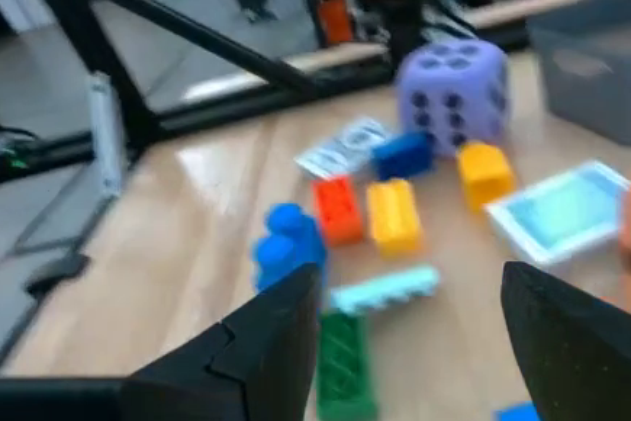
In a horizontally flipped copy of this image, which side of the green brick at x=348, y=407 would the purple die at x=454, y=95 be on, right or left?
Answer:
Left.
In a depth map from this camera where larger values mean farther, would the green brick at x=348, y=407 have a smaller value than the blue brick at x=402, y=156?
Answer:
Yes.
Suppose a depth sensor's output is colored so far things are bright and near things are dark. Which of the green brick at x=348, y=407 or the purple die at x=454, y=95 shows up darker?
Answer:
The green brick.
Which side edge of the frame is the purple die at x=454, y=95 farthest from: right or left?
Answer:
Left.
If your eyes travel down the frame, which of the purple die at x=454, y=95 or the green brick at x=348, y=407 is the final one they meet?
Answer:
The green brick.
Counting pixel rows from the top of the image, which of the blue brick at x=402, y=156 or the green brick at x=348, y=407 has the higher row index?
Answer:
The green brick.
